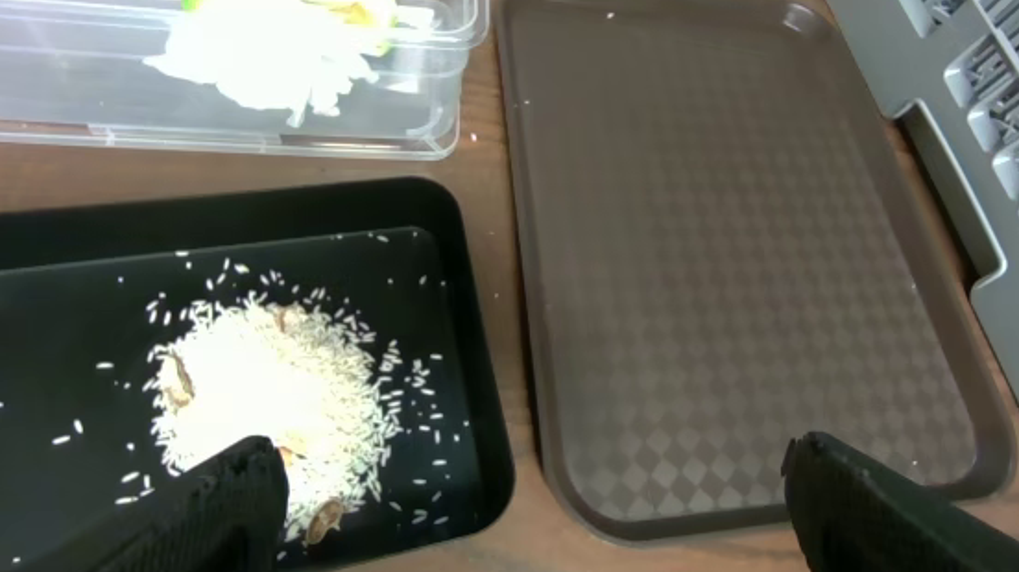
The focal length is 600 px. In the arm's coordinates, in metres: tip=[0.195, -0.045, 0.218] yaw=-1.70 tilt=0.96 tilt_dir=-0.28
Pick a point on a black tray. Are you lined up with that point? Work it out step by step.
Black tray: at (41, 316)
Where the gripper would land if lowered vertically: (431, 534)
Error right in the picture: about -0.202 m
Error up in the picture: about 0.095 m
Picture right, in the arm's axes = (cos(yaw), sin(yaw)) = (cos(-1.70), sin(-1.70)) = (-0.129, -0.992)
Picture up, in the arm's axes = (-sin(yaw), cos(yaw)) = (0.992, -0.129)
Move = error right * picture right + error up * picture up = -0.202 * (-0.129, -0.992) + 0.095 * (0.992, -0.129) = (0.120, 0.188) m
Goal = tip + move = (0.195, -0.045) + (0.120, 0.188) = (0.315, 0.143) m
Distance to move = sqrt(0.120^2 + 0.188^2) = 0.223 m
Lined up (within 0.02 m)? 0.223 >= 0.02, so no
